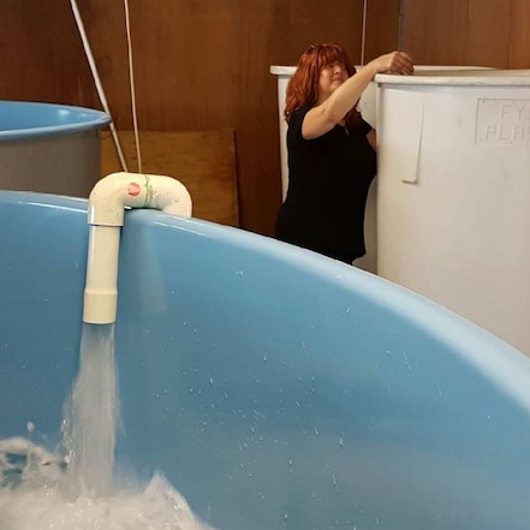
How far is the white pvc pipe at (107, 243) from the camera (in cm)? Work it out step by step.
Opposite edges: (114, 172), (114, 323)
Actual size ~ 17.4 cm
Size in the image = 323 - 172 = 151 px
Focal length ~ 880 px
Depth = focal length * actual size / size in the image = 880 * 17.4 / 151 = 101.4 cm
